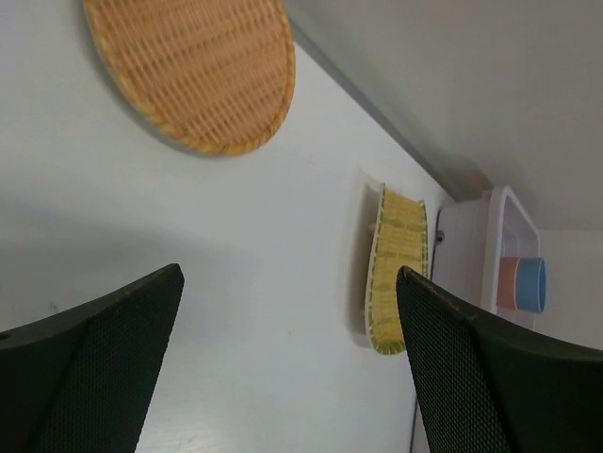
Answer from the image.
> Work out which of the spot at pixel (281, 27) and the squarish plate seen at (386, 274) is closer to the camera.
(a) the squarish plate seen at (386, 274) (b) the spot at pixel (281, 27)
b
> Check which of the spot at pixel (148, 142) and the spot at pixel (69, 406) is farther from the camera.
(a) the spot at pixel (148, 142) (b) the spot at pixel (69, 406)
a
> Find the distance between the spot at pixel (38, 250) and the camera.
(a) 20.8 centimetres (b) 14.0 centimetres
a
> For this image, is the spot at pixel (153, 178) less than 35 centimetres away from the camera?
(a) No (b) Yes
b
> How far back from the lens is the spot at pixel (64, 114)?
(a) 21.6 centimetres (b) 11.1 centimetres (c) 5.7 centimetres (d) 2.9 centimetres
a
